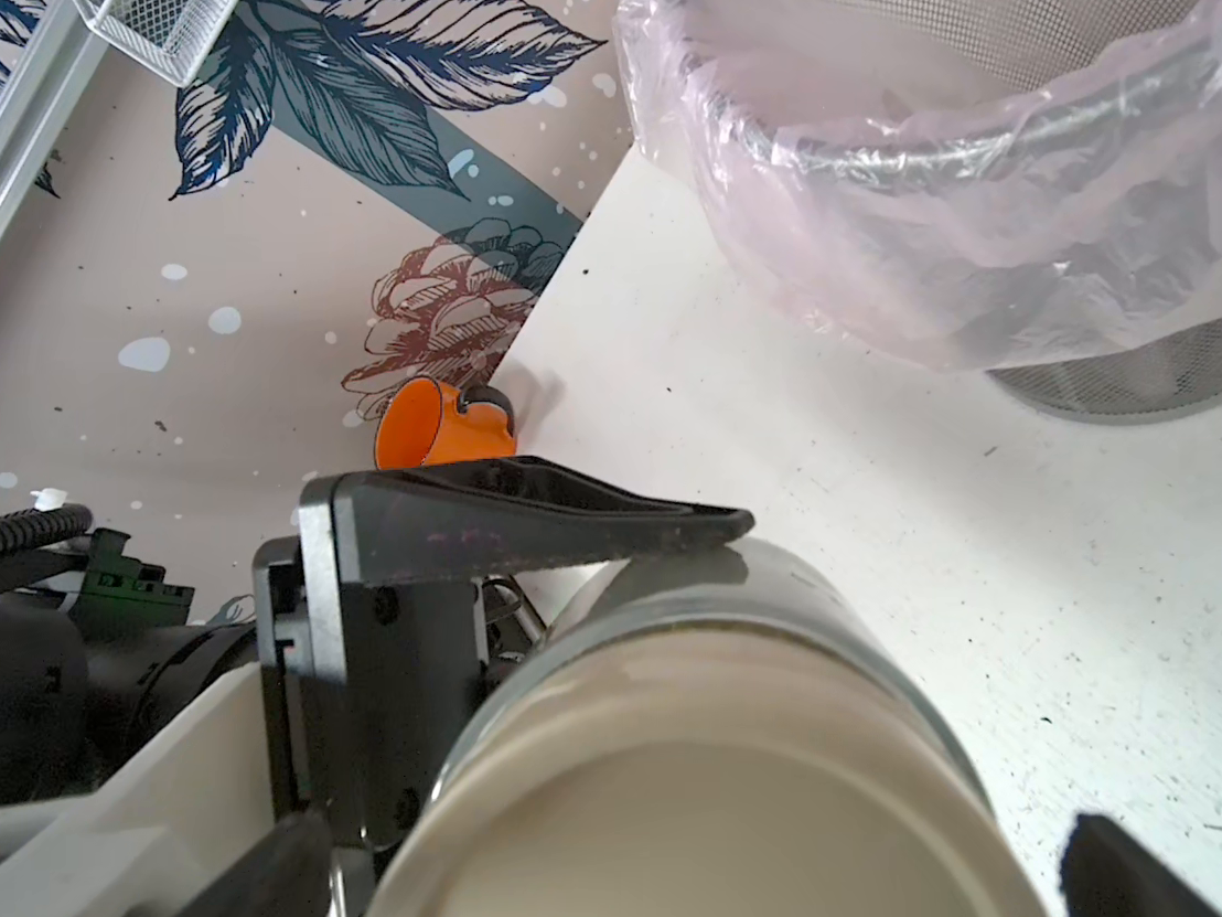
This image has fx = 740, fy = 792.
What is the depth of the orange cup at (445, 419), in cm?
63.5
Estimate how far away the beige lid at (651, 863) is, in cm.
7.9
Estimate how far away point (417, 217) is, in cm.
67.1
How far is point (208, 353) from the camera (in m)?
0.620
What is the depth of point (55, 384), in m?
0.565
